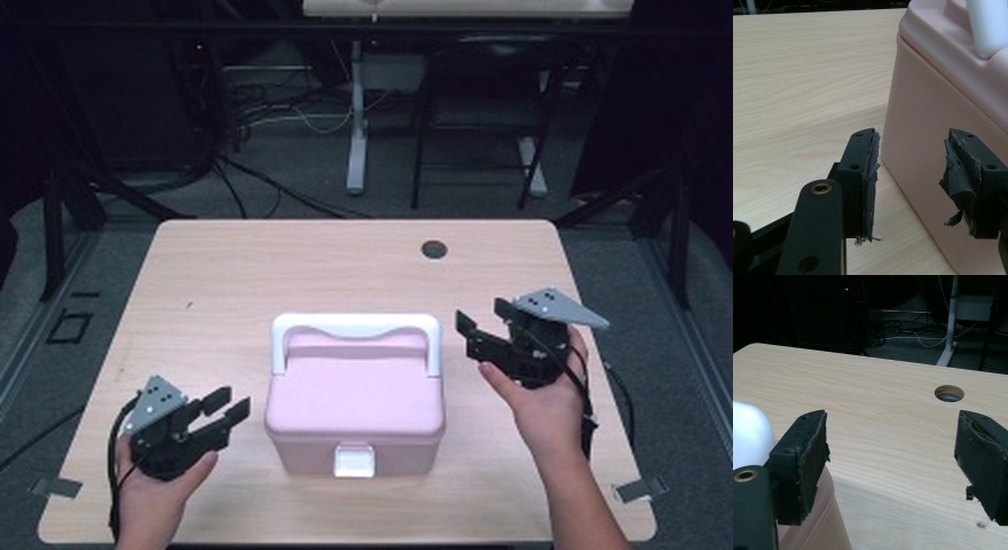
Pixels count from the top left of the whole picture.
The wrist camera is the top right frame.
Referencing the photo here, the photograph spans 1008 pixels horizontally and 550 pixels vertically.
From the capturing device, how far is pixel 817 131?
0.267 m

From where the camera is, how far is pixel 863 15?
516mm

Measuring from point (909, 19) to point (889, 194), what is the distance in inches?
5.62

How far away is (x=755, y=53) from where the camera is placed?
0.362 metres

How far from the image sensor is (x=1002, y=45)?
0.352 feet

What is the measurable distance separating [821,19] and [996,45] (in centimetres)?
43.7

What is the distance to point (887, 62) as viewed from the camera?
1.276ft

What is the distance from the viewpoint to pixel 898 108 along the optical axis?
19.2 centimetres

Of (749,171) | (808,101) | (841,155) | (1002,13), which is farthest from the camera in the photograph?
(808,101)

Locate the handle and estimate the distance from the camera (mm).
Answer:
[991, 26], 106 mm

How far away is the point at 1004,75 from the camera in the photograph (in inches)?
4.10

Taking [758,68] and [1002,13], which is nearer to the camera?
[1002,13]

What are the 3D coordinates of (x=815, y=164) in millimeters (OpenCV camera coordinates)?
(-50, 25, 237)

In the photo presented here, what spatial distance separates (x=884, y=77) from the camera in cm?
35.8

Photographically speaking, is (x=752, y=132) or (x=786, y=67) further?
(x=786, y=67)

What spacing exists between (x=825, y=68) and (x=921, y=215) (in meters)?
0.247

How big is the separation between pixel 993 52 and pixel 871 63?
285 millimetres

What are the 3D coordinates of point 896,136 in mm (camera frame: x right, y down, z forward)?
(22, 0, 207)
